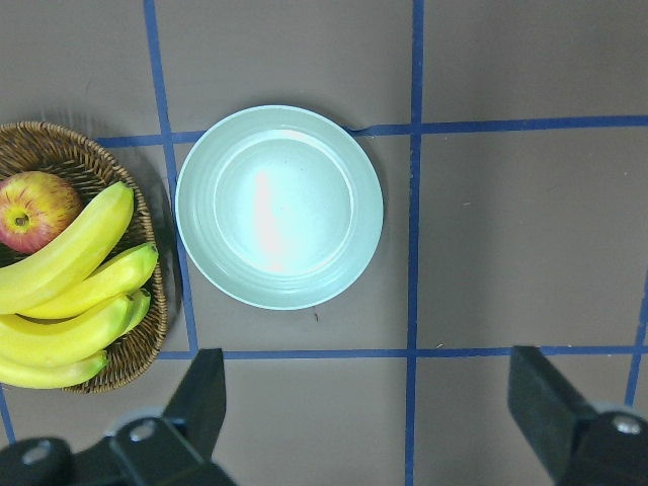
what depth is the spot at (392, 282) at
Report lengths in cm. 49.1 centimeters.
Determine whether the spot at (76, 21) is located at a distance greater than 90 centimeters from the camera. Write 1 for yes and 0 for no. 0
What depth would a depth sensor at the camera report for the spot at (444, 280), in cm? 48.8 centimeters.
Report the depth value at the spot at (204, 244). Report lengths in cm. 46.8 centimeters.
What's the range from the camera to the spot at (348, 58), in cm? 43.0 centimeters.
